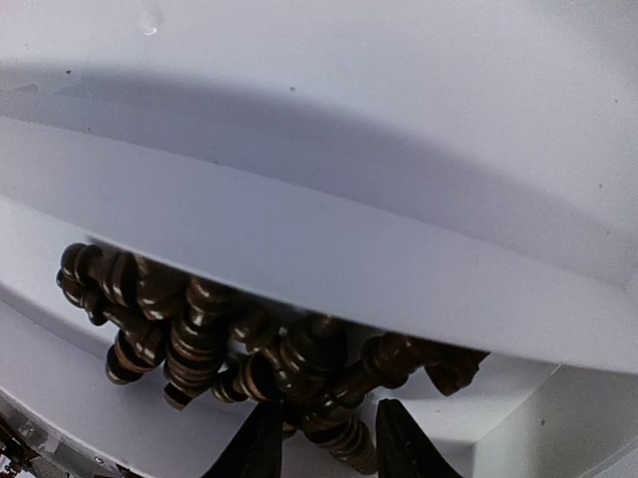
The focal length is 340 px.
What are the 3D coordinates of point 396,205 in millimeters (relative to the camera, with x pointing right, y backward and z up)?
(14, -64, 6)

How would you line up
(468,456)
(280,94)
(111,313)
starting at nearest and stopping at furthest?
(280,94)
(111,313)
(468,456)

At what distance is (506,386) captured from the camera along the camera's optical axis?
8.7cm

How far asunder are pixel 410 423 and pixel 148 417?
0.312 ft

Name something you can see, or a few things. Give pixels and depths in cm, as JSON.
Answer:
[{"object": "dark brown chessmen", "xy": [250, 349], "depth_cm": 7.9}]

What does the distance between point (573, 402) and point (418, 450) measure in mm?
51

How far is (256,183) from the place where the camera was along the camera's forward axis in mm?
64

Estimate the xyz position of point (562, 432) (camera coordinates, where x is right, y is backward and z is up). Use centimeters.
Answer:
(6.9, -7.0, -5.7)

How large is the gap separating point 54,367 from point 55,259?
0.056 m

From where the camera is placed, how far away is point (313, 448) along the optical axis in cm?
10.9

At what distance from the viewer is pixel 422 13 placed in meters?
0.046

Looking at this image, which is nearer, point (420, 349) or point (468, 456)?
point (420, 349)

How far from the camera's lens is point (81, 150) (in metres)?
0.063

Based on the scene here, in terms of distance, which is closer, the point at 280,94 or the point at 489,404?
the point at 280,94

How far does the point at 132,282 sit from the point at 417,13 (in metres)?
0.082

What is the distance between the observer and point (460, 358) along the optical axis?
6.8 centimetres

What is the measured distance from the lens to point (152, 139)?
0.209 feet

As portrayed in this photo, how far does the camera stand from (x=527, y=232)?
0.062m
